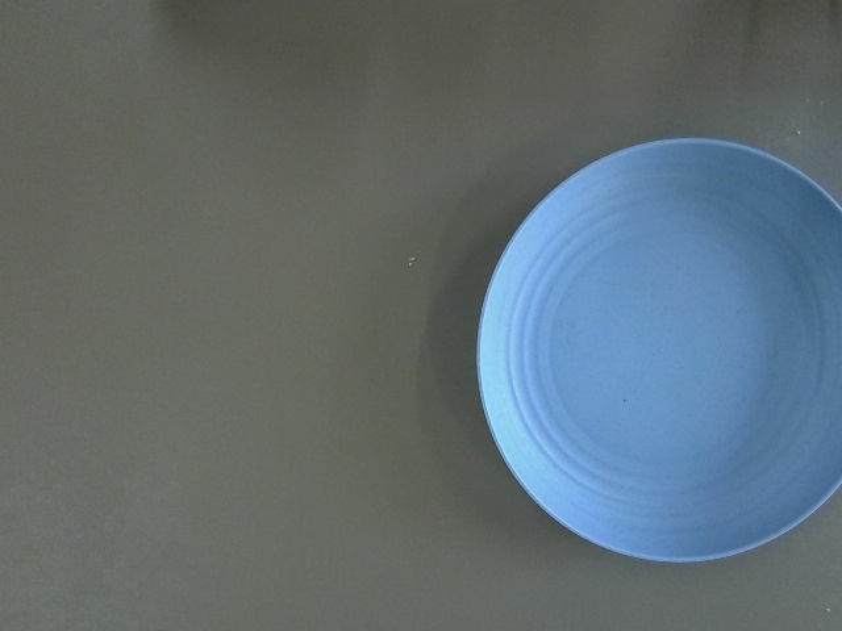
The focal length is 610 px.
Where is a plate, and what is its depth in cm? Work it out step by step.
Position in the image: (528, 330)
Edge pixels: (659, 141), (659, 560)
Size in pixels = 560 - 141 = 419 px
Actual size: about 22.4 cm
Depth = focal length * actual size / size in pixels = 610 * 22.4 / 419 = 32.6 cm
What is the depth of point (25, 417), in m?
0.333
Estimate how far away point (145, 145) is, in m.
0.330
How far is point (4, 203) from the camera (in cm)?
32.7
